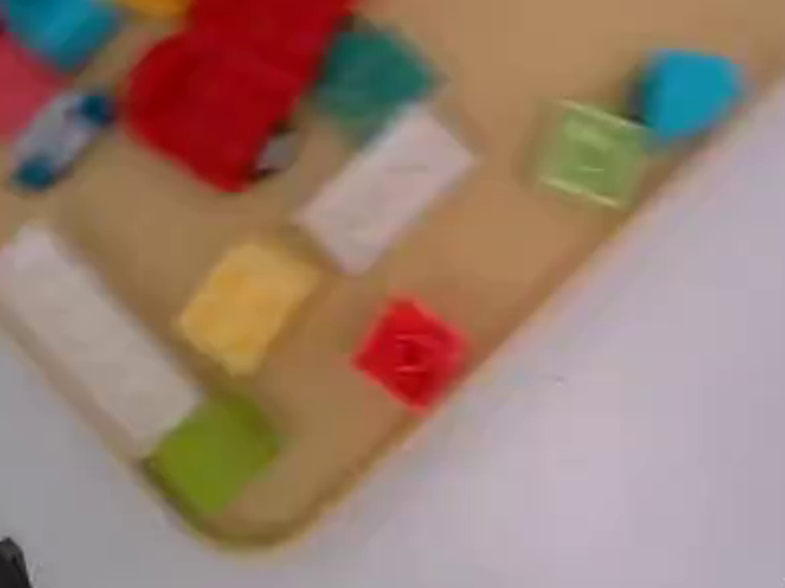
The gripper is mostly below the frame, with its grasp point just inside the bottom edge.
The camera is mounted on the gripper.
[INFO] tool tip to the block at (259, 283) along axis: 19.3 centimeters
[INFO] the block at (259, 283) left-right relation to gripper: left
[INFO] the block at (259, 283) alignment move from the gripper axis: left by 5.7 centimeters, down by 5.1 centimeters
